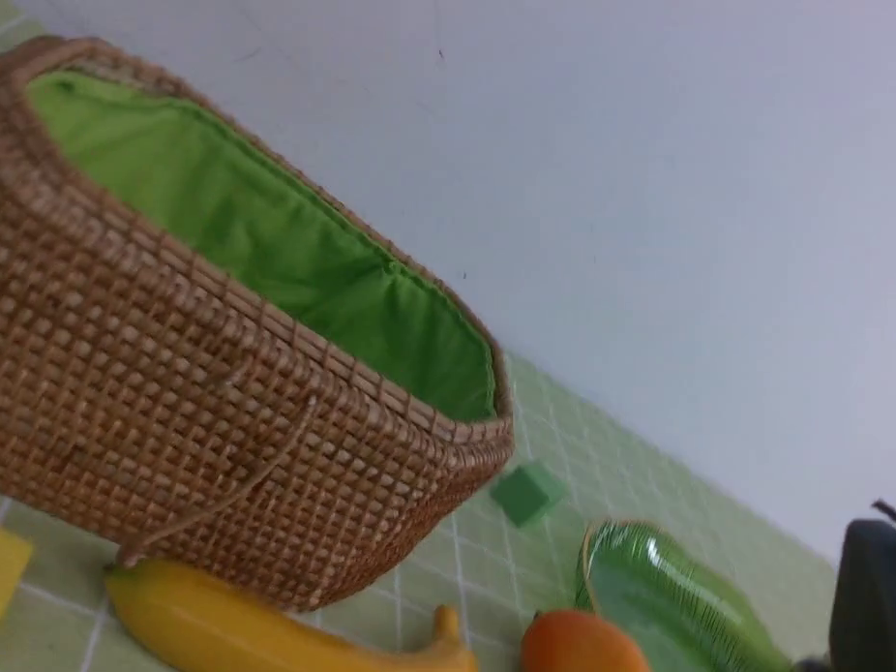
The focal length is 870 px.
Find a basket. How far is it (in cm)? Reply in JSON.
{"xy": [179, 387], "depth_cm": 32.4}
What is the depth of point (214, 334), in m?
0.32
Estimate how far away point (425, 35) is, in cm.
71.0
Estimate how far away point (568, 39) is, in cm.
72.6
